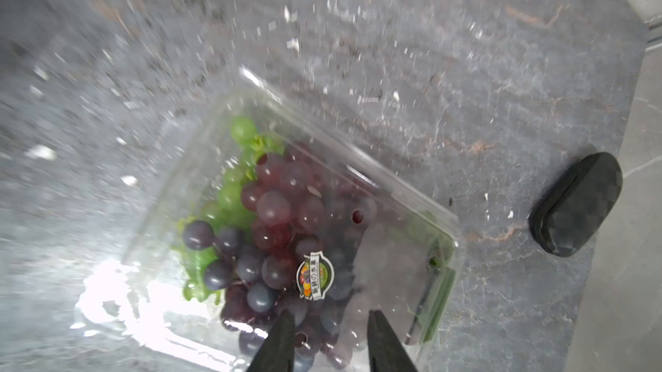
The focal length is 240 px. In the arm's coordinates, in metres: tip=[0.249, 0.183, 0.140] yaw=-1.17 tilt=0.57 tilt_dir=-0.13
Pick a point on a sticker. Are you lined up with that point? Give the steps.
Sticker: pixel (315, 271)
Spot straight below the gripper: (311, 279)
Error right in the image ≈ 0.002 m
Error up in the image ≈ 0.003 m
Image right, in the arm's axes = (cos(yaw), sin(yaw)) = (cos(-1.17), sin(-1.17)) = (0.390, -0.921)
Image up, in the arm's axes = (-sin(yaw), cos(yaw)) = (0.921, 0.390)
Move = error right × image right + error up × image up = 0.002 × (0.390, -0.921) + 0.003 × (0.921, 0.390) = (0.004, -0.001) m
New position = tip + move = (0.249, 0.183) + (0.004, -0.001) = (0.253, 0.182) m
Distance to move = √(0.004² + (-0.001)²) = 0.004 m
Lined up (within 0.02 m)? 0.004 < 0.02, so yes
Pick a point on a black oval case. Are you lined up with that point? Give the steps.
Black oval case: pixel (569, 215)
Spot straight below the gripper: (311, 279)
Error right in the image ≈ 0.336 m
Error up in the image ≈ 0.021 m
Image right, in the arm's axes = (cos(yaw), sin(yaw)) = (cos(-1.17), sin(-1.17)) = (0.390, -0.921)
Image up, in the arm's axes = (-sin(yaw), cos(yaw)) = (0.921, 0.390)
Move = error right × image right + error up × image up = 0.336 × (0.390, -0.921) + 0.021 × (0.921, 0.390) = (0.150, -0.301) m
New position = tip + move = (0.249, 0.183) + (0.150, -0.301) = (0.399, -0.118) m
Distance to move = √(0.150² + (-0.301)²) = 0.336 m
Lined up (within 0.02 m)? 0.336 ≥ 0.02, so no
